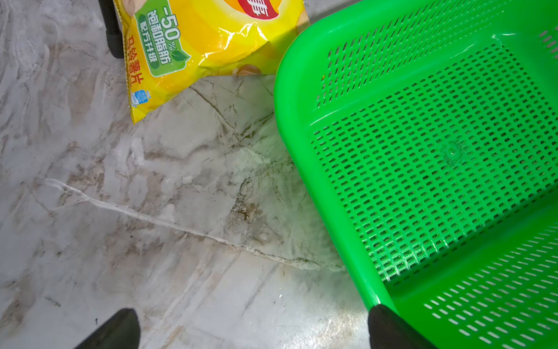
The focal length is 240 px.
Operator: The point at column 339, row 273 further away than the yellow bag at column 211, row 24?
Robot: yes
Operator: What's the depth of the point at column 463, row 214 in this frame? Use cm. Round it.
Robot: 27
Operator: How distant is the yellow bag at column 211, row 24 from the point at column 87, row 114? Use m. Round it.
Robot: 0.17
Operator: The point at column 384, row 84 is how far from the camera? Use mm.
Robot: 284
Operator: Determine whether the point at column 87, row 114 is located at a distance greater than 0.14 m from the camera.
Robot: yes
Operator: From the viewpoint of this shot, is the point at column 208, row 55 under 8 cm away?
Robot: no
